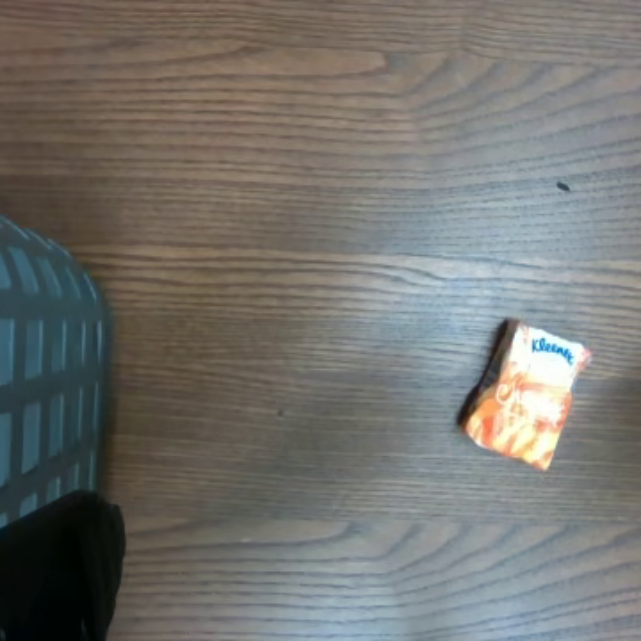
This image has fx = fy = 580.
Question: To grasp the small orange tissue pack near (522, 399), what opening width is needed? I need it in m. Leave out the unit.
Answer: 0.050

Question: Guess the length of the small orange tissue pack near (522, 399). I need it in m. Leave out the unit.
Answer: 0.073

